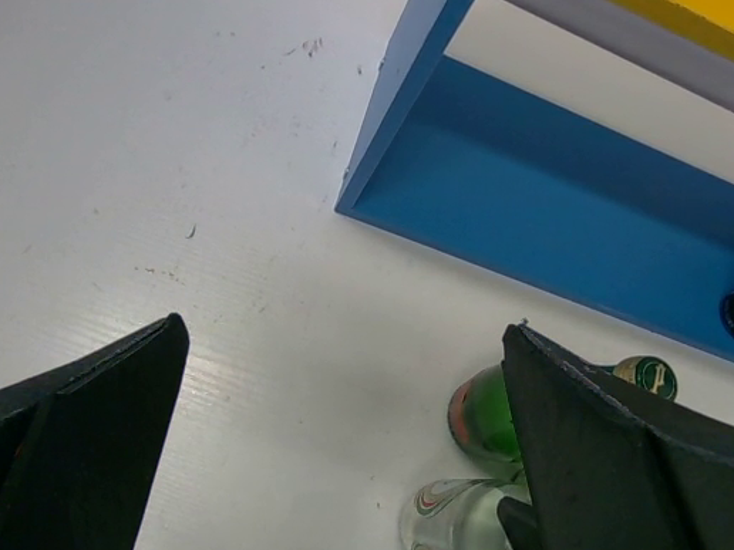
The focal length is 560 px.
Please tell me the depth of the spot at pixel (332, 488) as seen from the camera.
Approximately 38.9 centimetres.
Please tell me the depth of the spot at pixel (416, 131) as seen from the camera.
Approximately 49.7 centimetres.
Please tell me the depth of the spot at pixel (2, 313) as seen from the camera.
Approximately 36.5 centimetres.
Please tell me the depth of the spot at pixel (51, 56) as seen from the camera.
Approximately 43.2 centimetres.
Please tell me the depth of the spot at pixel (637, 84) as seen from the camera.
Approximately 61.6 centimetres.
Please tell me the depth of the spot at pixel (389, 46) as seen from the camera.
Approximately 50.2 centimetres.
